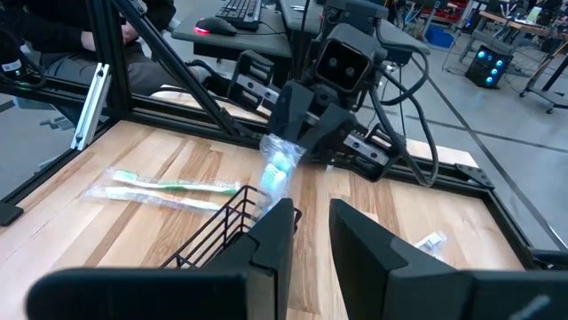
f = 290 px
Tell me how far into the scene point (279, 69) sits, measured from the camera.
I'd say 34.8 inches.
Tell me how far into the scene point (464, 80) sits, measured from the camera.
I'd say 167.0 inches.
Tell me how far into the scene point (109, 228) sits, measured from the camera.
I'd say 14.3 inches.
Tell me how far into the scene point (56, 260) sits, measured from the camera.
I'd say 12.6 inches.
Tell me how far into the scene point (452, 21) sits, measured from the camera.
I'd say 200.9 inches.
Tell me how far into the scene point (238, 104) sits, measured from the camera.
I'd say 12.0 inches.
